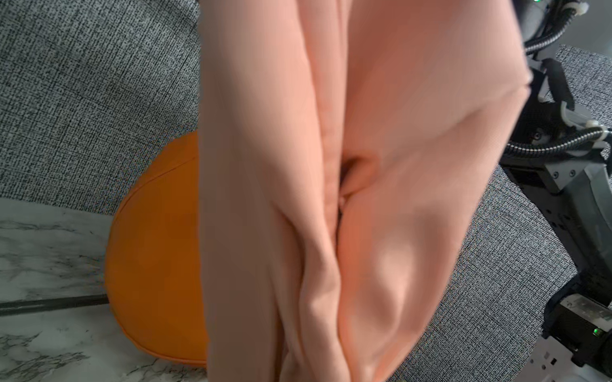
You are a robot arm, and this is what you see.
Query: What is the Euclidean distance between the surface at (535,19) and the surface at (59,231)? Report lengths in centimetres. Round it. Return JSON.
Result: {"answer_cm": 67}
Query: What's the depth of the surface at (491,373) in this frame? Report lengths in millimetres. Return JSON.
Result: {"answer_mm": 566}
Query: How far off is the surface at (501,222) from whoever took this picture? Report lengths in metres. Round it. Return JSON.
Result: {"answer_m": 0.63}
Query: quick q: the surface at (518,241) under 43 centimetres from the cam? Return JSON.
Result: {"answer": false}
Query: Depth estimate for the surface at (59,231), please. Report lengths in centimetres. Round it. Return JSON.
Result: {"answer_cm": 49}
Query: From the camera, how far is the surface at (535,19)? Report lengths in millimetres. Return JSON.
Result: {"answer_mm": 218}
